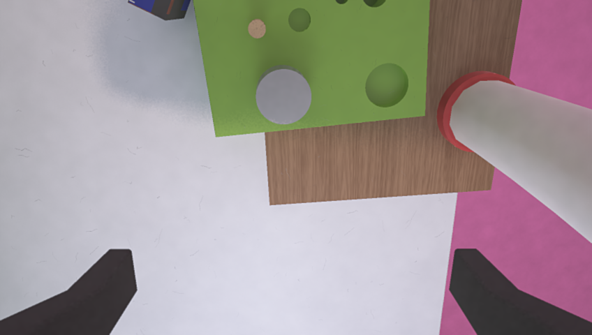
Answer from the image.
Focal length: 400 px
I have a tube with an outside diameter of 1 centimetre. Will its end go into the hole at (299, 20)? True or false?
true
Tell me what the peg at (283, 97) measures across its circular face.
5 centimetres
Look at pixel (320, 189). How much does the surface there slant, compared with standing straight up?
90°
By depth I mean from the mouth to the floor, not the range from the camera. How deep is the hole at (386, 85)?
1 centimetre
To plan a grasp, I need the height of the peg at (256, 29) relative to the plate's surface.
3 centimetres
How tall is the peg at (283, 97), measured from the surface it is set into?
3 centimetres
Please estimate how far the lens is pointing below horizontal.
68°
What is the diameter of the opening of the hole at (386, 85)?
4 centimetres
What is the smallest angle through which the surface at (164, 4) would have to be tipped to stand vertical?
90°
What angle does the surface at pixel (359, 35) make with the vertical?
90°
